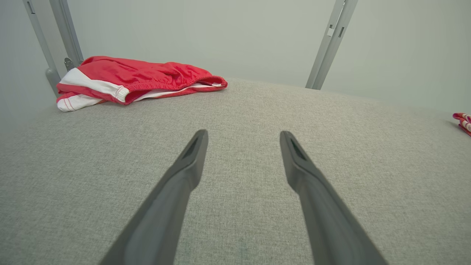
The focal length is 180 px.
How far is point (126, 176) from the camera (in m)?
0.191
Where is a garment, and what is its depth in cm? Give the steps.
Location: (121, 81)
Edges: (56, 86), (204, 69)
Span in pixels = sqrt((204 - 56)^2 + (86 - 69)^2) = 149 px
Real span ≈ 26.7 cm
Depth = focal length * real span / span in pixels = 180 * 26.7 / 149 = 32.3 cm
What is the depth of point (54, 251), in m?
0.135
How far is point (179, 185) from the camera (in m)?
0.073
